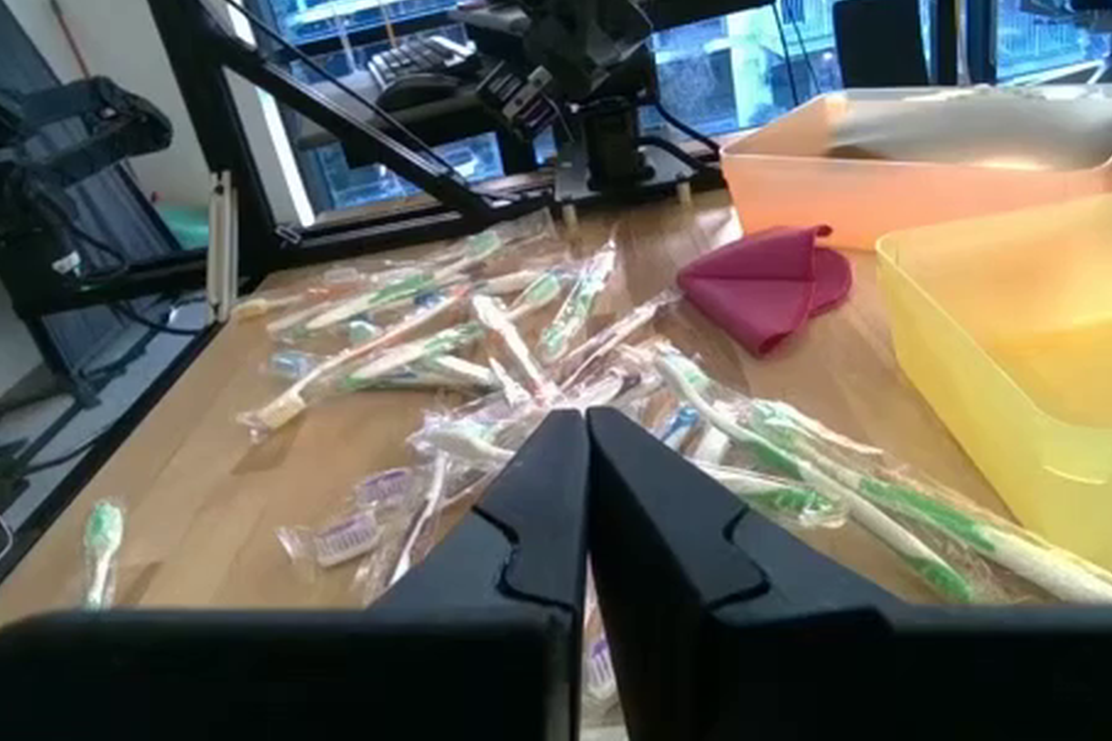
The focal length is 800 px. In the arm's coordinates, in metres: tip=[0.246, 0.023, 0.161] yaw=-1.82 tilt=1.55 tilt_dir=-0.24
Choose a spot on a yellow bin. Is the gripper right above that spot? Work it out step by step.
Yellow bin: pixel (1088, 312)
Where the gripper would land: below the image
Error right in the image ~ 0.253 m
Error up in the image ~ 0.283 m
Image right, in the arm's axes = (cos(yaw), sin(yaw)) = (cos(-1.82), sin(-1.82)) = (-0.247, -0.969)
Image up, in the arm's axes = (-sin(yaw), cos(yaw)) = (0.969, -0.247)
Move = error right * image right + error up * image up = 0.253 * (-0.247, -0.969) + 0.283 * (0.969, -0.247) = (0.212, -0.315) m
New position = tip + move = (0.246, 0.023) + (0.212, -0.315) = (0.458, -0.292) m
Length of the move = sqrt(0.212**2 + (-0.315)**2) = 0.380 m
Lined up (within 0.02 m)? 0.380 >= 0.02, so no
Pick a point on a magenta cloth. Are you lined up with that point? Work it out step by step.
Magenta cloth: pixel (774, 278)
Where the gripper would land: below the image
Error right in the image ~ 0.120 m
Error up in the image ~ 0.388 m
Image right, in the arm's axes = (cos(yaw), sin(yaw)) = (cos(-1.82), sin(-1.82)) = (-0.247, -0.969)
Image up, in the arm's axes = (-sin(yaw), cos(yaw)) = (0.969, -0.247)
Move = error right * image right + error up * image up = 0.120 * (-0.247, -0.969) + 0.388 * (0.969, -0.247) = (0.346, -0.212) m
New position = tip + move = (0.246, 0.023) + (0.346, -0.212) = (0.592, -0.189) m
Length of the move = sqrt(0.346**2 + (-0.212)**2) = 0.406 m
Lined up (within 0.02 m)? 0.406 >= 0.02, so no
